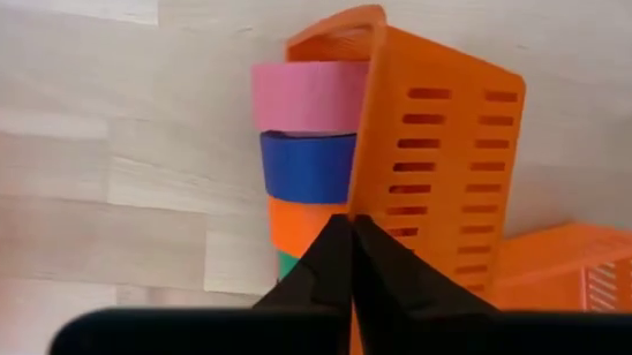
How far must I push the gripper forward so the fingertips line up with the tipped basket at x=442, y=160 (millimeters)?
11 mm
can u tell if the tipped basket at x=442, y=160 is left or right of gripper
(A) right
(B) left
(A) right
